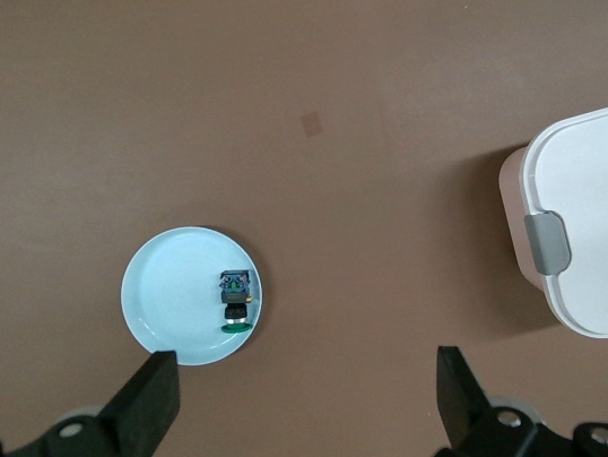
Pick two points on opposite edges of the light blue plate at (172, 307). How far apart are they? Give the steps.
Actual span ≈ 18.6 cm
Edges: (126, 268), (256, 321)
Span in pixels = √((256 − 126)² + (321 − 268)²) = 140 px
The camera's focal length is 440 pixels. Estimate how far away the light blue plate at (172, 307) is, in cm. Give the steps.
Distance = focal length × actual span ÷ span in pixels = 440 × 18.6 ÷ 140 = 58.5 cm
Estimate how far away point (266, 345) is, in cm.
59.8
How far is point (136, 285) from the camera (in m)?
0.586
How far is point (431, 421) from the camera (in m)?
0.606
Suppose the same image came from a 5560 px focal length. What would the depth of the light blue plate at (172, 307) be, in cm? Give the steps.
Distance = focal length × actual span ÷ span in pixels = 5560 × 18.6 ÷ 140 = 738.7 cm
